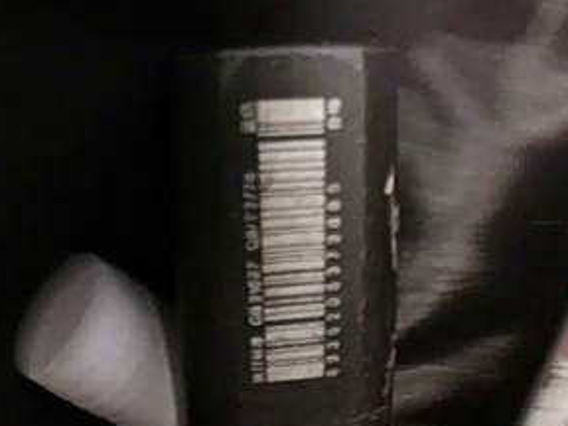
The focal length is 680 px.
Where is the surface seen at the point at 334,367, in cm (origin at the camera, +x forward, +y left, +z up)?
(8.0, -0.6, -1.9)

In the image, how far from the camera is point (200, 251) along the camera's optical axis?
0.08 meters

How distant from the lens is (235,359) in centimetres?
7.7

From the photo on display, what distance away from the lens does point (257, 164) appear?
0.07m

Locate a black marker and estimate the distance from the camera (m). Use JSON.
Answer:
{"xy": [286, 259], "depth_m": 0.075}

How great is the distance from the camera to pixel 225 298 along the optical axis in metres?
0.08

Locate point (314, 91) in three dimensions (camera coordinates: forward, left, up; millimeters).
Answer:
(73, -3, 13)

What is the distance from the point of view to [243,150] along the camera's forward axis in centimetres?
7.3

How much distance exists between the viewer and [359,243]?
7.7cm

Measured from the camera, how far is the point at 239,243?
74 mm

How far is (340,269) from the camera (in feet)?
0.25
